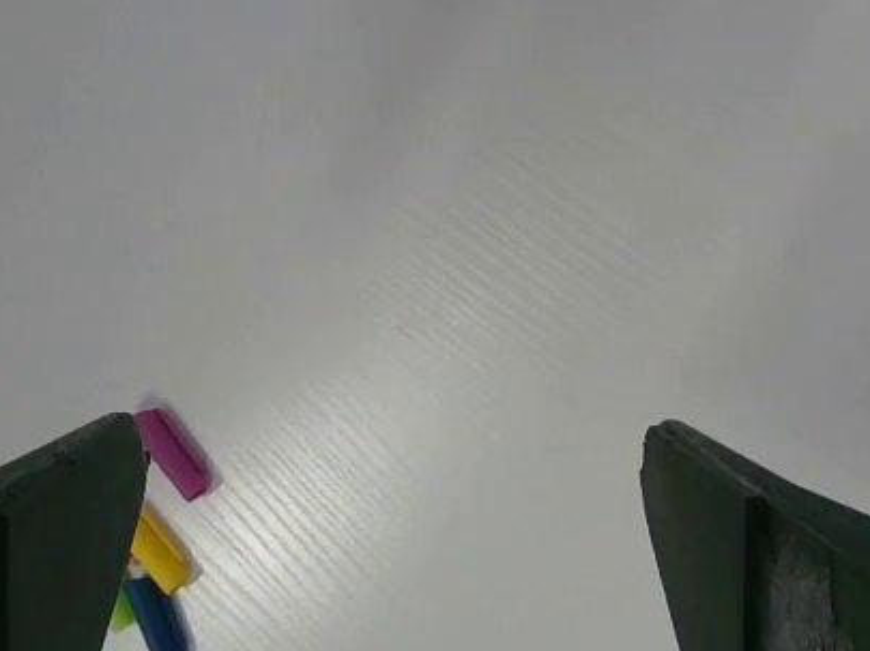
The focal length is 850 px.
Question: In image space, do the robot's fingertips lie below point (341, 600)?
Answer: no

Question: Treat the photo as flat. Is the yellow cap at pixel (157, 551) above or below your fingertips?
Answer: below

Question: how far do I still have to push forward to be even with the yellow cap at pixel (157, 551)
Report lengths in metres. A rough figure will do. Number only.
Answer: 0.06

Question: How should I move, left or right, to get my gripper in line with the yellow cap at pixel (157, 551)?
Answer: left

